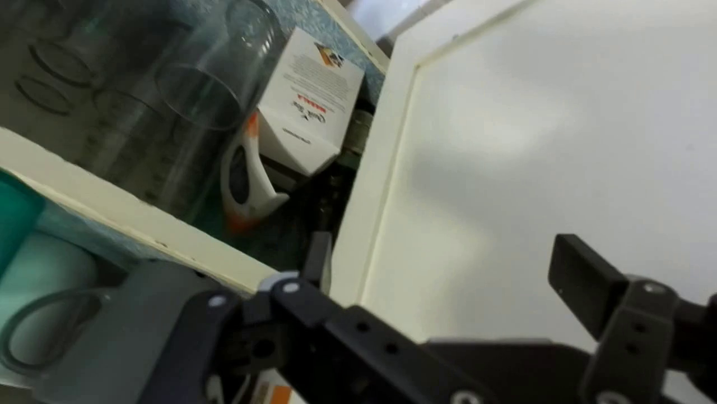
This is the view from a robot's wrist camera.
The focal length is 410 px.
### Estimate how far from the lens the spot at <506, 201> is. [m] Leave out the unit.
0.257

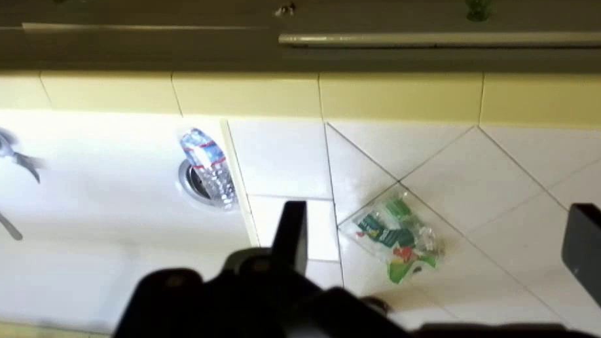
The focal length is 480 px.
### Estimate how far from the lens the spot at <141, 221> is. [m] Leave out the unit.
0.942

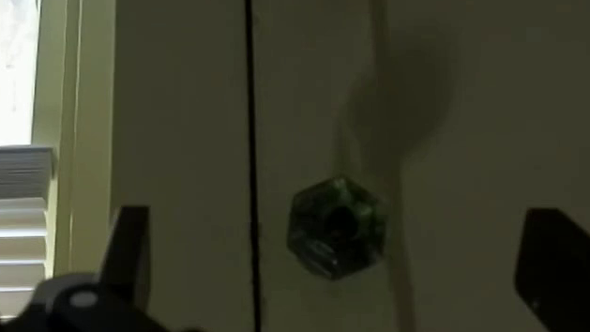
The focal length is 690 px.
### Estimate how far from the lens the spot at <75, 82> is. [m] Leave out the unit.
0.555

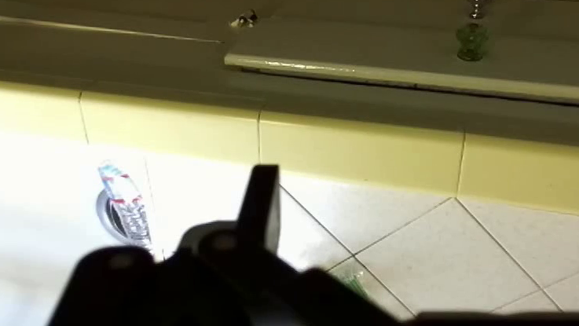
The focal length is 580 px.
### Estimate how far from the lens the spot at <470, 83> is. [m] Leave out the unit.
0.480

